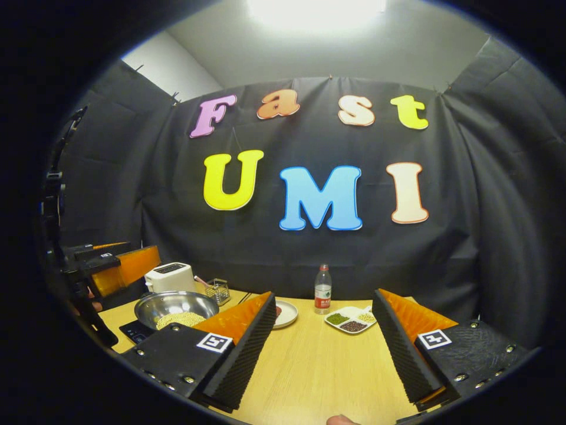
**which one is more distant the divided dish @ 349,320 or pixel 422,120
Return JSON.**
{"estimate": "pixel 422,120"}

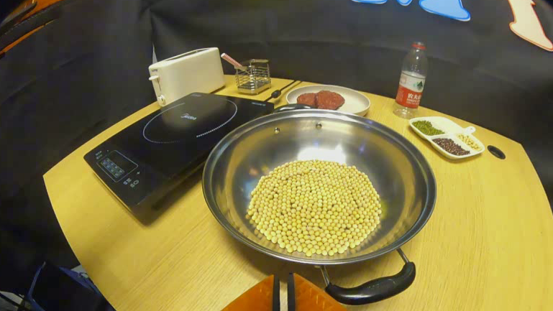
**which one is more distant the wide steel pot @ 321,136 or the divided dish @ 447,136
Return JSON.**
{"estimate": "divided dish"}

